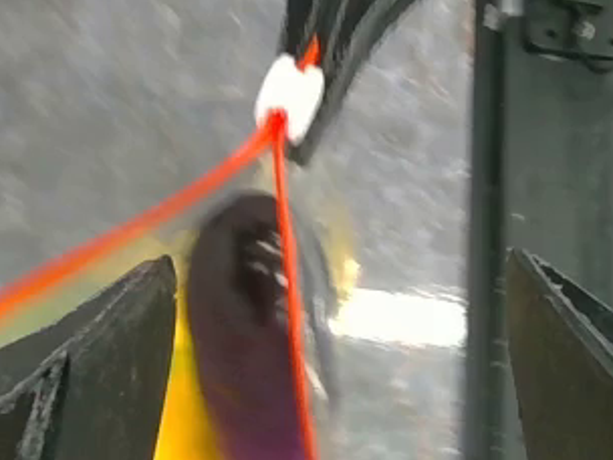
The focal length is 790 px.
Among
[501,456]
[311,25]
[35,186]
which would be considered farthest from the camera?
[35,186]

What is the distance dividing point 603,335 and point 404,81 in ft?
1.22

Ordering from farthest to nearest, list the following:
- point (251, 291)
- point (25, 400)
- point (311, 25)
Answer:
point (251, 291) > point (311, 25) > point (25, 400)

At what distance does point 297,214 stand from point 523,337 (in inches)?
11.88

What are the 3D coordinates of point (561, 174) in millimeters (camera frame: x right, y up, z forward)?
(147, 32, 446)

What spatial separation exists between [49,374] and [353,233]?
1.123 ft

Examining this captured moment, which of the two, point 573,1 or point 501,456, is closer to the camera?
point 501,456

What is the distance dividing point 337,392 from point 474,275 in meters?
0.10

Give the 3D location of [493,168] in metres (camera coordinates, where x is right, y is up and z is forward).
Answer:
(0.107, 0.035, 0.447)

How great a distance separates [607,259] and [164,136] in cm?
25.6

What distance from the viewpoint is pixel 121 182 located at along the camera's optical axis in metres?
0.43

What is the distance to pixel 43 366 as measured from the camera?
95mm

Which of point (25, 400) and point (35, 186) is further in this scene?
point (35, 186)

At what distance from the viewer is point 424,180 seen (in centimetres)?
44.2

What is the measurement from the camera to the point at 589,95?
0.46 m

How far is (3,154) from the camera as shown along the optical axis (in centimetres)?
43.3

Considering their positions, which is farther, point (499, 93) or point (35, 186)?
point (499, 93)

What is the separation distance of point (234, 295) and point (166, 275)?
0.293 feet

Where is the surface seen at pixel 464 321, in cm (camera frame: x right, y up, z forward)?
(8.4, -4.8, 42.0)

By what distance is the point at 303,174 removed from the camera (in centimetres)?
43.9

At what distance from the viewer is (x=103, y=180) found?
1.417 feet

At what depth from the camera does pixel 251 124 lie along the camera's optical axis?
44.7cm

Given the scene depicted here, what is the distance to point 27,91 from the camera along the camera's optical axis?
0.44m
